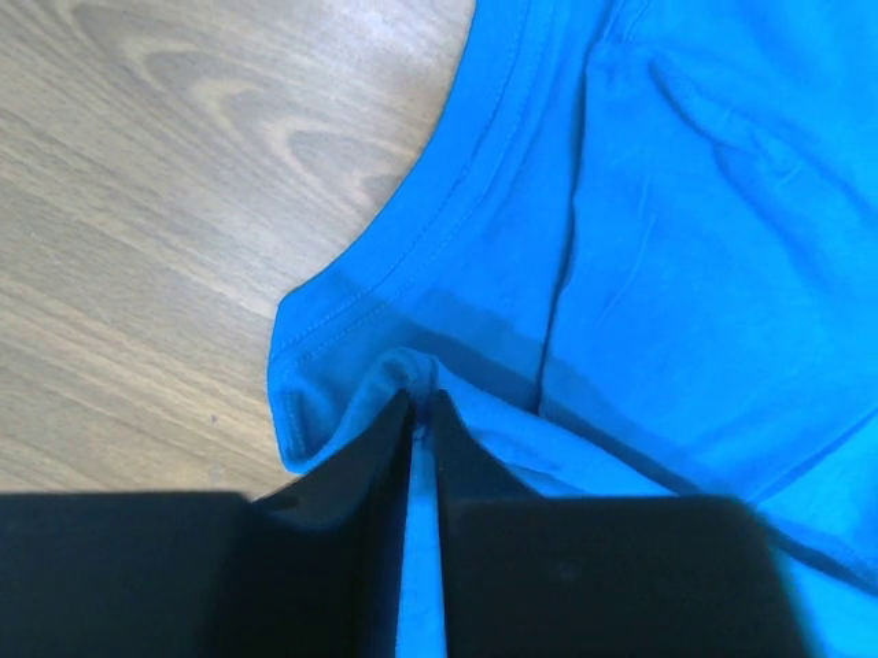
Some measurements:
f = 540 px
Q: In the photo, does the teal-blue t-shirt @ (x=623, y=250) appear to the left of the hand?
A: No
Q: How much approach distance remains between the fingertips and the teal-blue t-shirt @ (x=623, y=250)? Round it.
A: Approx. 2 in
